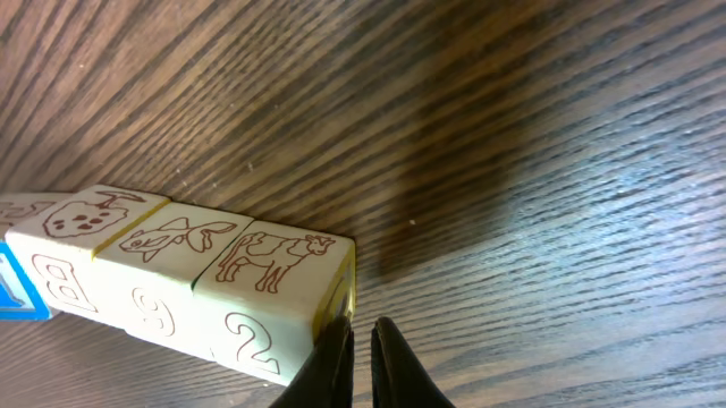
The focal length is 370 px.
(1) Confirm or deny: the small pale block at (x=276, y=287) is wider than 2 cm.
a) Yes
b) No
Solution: a
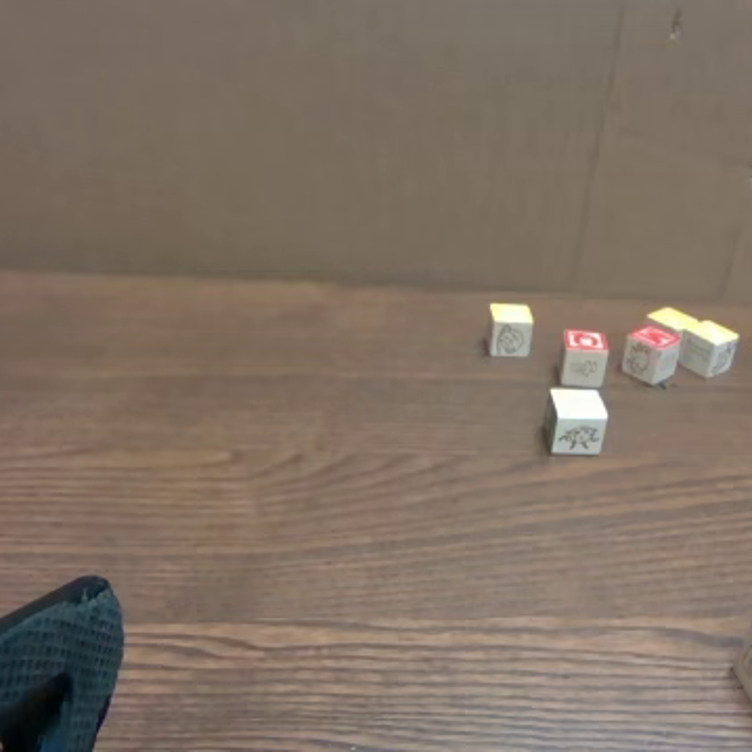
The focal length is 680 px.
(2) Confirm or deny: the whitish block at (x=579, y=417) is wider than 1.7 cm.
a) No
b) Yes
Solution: b
